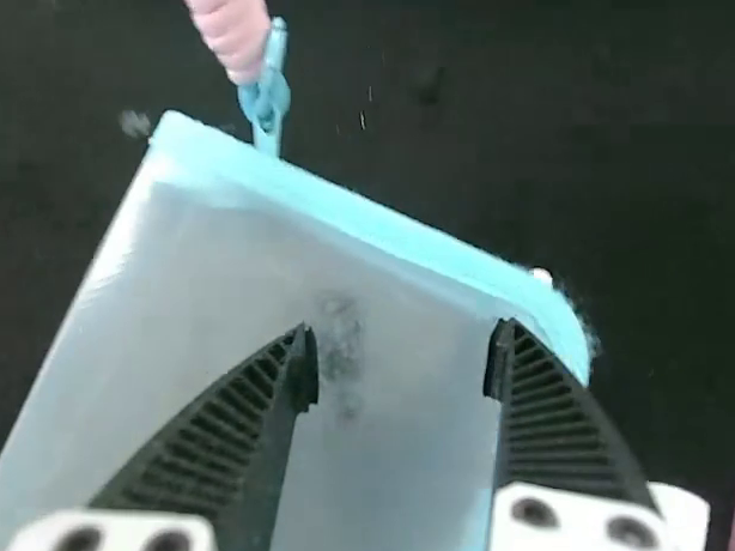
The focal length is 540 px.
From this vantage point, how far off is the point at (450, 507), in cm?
15.3 cm
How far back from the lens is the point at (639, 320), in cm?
20.8 cm
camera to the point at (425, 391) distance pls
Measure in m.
0.159 m
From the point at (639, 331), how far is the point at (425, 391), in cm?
10.0 cm
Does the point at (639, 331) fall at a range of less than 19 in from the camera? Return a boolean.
True
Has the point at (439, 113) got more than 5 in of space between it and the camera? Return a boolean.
True
